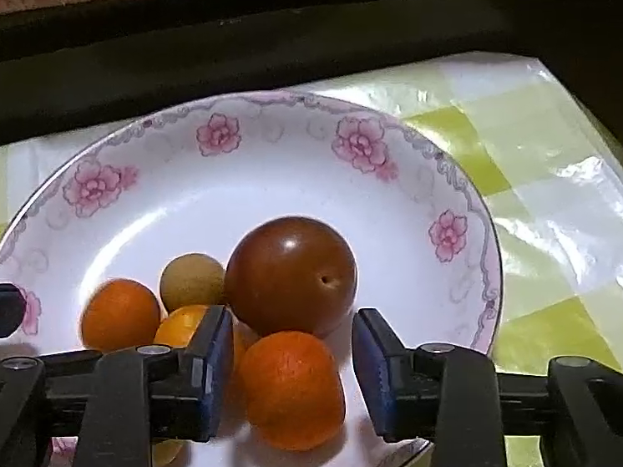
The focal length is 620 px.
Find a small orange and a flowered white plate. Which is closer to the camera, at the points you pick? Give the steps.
Small orange: pixel (287, 373), depth ≈ 16.6 cm
Flowered white plate: pixel (189, 176), depth ≈ 26.7 cm
Depths: 16.6 < 26.7
Answer: small orange
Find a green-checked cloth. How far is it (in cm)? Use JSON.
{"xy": [593, 278], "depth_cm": 21.2}
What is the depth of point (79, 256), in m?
0.240
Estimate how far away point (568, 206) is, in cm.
23.9
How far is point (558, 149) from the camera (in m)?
0.261
